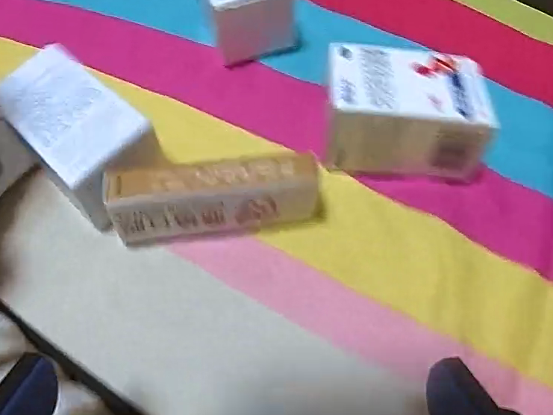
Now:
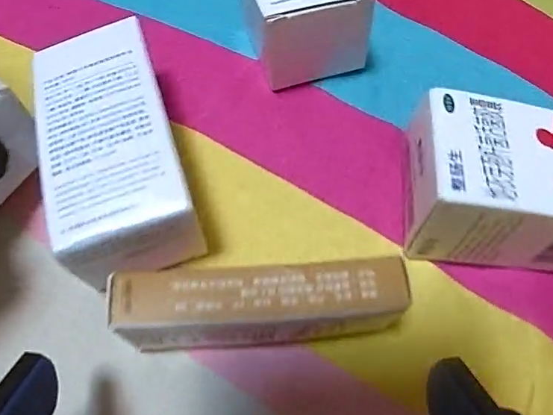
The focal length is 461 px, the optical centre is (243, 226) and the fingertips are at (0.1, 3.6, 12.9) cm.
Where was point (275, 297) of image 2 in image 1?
[220, 177]
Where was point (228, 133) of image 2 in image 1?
[188, 94]
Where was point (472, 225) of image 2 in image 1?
[365, 131]
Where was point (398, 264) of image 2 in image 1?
[311, 158]
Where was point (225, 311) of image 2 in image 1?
[183, 188]
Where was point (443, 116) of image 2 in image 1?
[340, 60]
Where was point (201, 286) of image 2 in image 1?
[167, 173]
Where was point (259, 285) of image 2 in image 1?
[209, 170]
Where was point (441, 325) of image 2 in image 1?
[358, 217]
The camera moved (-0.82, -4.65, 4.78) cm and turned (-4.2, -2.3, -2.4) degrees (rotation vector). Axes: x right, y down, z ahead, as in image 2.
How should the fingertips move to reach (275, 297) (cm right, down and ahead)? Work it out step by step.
In image 1: (220, 177)
Lens distortion: small
With the camera's turn undone = (220, 177) rotated by (4.2, 2.3, 2.4) degrees = (241, 142)
Disparity in y = 142 - 297 = -155 px
Pixels from centre = 142 - 226 = -84 px
Depth = (focal length * move down - pixels from centre * move ahead) / disparity = (461 * (-4.65) - (-84) * 4.78) / (-155) = (-2143.65 - (-401.52)) / (-155) = -1742.13 / (-155) = 11.2 cm
Right of the camera = (x - centre x) * depth / focal length = (275 - 243) * 11.2 / 461 = 0.8 cm
Down from the camera = (y - centre y) * depth / focal length = (297 - 226) * 11.2 / 461 = 1.7 cm
Offset = (right, down, depth) - fingertips = (0.8, 1.7, 11.2) - (0.1, 3.6, 12.9) = (0.7, -1.9, -1.7) cm
Between the fingers? no
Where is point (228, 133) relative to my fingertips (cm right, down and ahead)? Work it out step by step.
In image 1: (188, 94)
Lens distortion: small
With the camera's turn undone = (188, 94) rotated by (4.2, 2.3, 2.4) degrees = (212, 55)
Disparity in y = 55 - 133 = -78 px
Pixels from centre = 55 - 226 = -171 px
Depth = (focal length * move down - pixels from centre * move ahead) / disparity = (461 * (-4.65) - (-171) * 4.78) / (-78) = (-2143.65 - (-817.38)) / (-78) = -1326.27 / (-78) = 17.0 cm
Right of the camera = (x - centre x) * depth / focal length = (228 - 243) * 17.0 / 461 = -0.6 cm
Down from the camera = (y - centre y) * depth / focal length = (133 - 226) * 17.0 / 461 = -3.4 cm
Offset = (right, down, depth) - fingertips = (-0.6, -3.4, 17.0) - (0.1, 3.6, 12.9) = (-0.7, -7.0, 4.1) cm
Between the fingers? no
